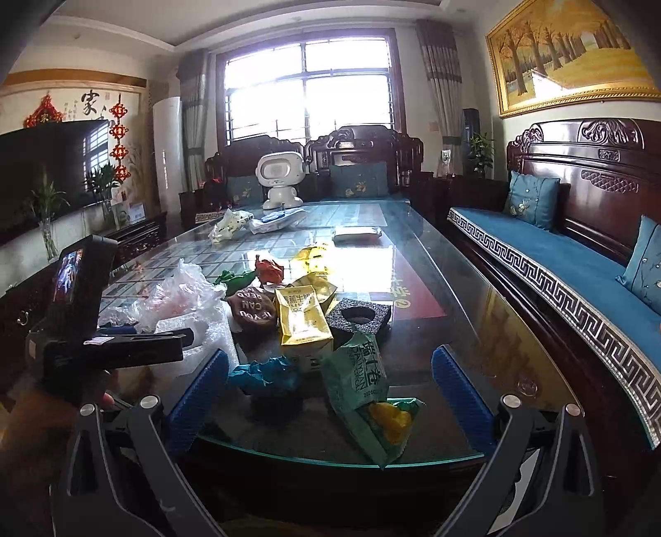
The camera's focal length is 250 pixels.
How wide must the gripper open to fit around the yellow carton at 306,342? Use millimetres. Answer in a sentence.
The yellow carton at 306,342 has a width of 45 millimetres.

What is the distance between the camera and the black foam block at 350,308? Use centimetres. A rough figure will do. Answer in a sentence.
Seen from the camera, the black foam block at 350,308 lies at a depth of 31 centimetres.

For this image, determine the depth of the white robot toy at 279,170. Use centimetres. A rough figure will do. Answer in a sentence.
The range from the camera to the white robot toy at 279,170 is 118 centimetres.

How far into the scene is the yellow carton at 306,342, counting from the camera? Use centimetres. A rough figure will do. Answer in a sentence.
The camera sees the yellow carton at 306,342 at a depth of 22 centimetres.

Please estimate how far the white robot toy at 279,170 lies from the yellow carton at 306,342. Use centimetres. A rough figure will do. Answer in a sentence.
As the crow flies, the white robot toy at 279,170 to the yellow carton at 306,342 is 115 centimetres.

